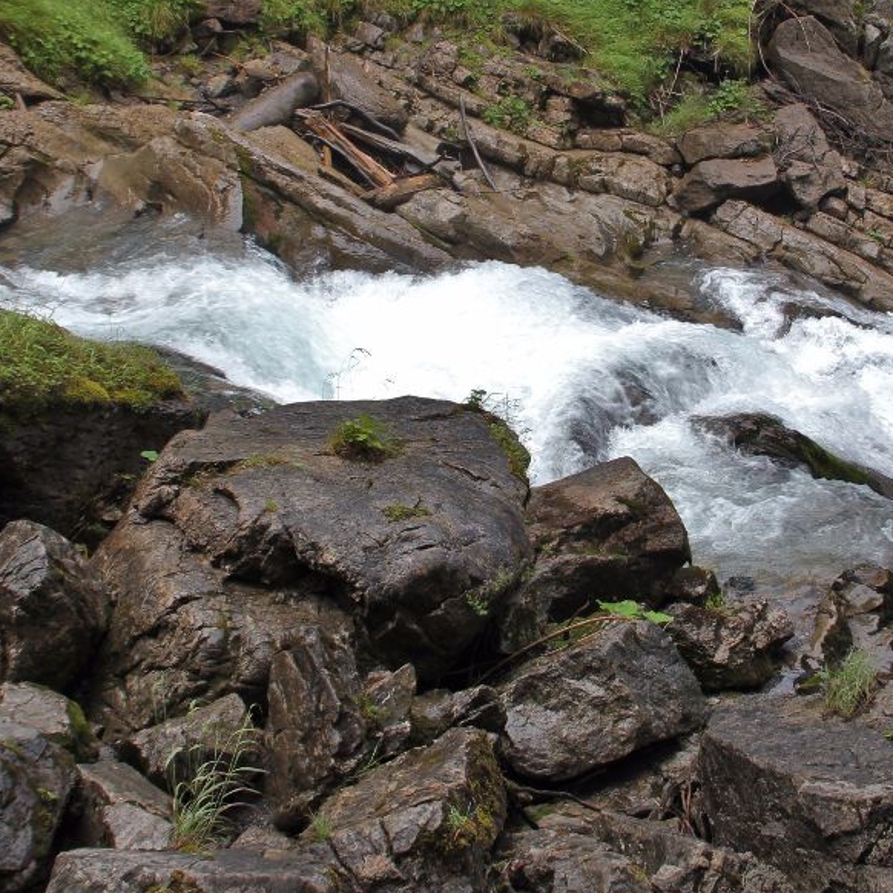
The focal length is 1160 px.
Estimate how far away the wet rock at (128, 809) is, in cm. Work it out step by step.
Opposite edges: (71, 809), (173, 809)
Physical size ≈ 34.0 cm
Apparent size = 173 - 71 = 102 px
Distance from the camera = focal length * physical size / apparent size = 1160 * 34.0 / 102 = 386.7 cm
